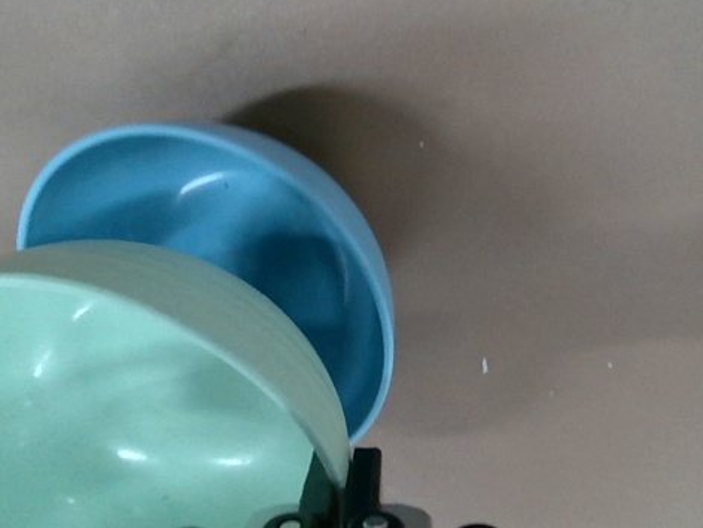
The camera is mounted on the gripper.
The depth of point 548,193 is 8 inches.
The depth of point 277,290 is 9 inches.
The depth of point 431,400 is 10 inches.
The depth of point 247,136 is 7 inches.
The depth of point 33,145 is 10 inches.
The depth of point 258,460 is 8 inches.
